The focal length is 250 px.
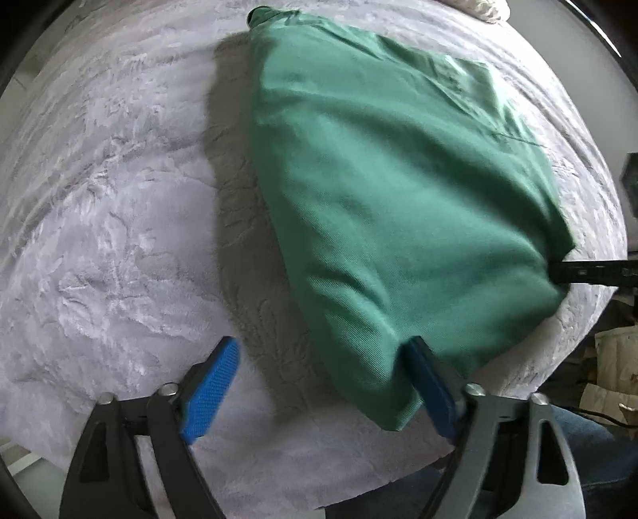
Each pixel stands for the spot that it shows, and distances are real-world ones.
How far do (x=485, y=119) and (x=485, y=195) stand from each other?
0.293ft

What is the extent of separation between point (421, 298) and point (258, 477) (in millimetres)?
171

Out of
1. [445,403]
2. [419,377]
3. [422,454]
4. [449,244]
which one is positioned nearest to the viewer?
[445,403]

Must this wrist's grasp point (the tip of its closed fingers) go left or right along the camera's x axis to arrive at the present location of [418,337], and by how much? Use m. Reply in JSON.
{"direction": "right", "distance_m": 0.045}

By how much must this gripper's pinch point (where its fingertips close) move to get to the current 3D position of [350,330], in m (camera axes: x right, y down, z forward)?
(0.013, -0.010, -0.027)

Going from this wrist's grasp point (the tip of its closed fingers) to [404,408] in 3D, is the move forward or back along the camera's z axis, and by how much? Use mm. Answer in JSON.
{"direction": "back", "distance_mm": 33}

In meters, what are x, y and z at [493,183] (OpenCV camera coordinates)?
(0.120, -0.061, 0.133)

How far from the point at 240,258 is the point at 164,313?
0.07 meters

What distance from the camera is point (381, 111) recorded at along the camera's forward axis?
13.0 centimetres

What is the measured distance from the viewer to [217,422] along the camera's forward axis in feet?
0.44

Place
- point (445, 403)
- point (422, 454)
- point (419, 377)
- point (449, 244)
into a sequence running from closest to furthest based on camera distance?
1. point (445, 403)
2. point (419, 377)
3. point (449, 244)
4. point (422, 454)

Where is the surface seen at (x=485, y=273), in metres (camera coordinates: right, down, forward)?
(0.099, 0.001, 0.125)

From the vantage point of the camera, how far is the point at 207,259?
15.0 centimetres

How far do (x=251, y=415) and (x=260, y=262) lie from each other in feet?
0.34

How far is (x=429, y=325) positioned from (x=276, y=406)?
0.11 metres

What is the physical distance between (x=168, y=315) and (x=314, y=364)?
0.10 metres

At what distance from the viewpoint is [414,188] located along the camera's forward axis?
126 mm

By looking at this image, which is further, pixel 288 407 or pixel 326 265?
pixel 288 407

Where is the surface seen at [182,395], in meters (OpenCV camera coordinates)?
(-0.045, 0.040, 0.065)

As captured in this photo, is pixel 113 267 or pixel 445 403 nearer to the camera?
pixel 445 403

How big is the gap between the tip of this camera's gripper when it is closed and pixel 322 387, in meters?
0.04

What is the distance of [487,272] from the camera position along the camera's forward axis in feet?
0.41

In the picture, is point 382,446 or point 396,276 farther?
point 382,446

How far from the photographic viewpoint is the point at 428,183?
0.13 m

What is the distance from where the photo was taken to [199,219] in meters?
0.15

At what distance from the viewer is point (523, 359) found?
0.14 metres

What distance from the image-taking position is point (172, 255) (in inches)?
5.76
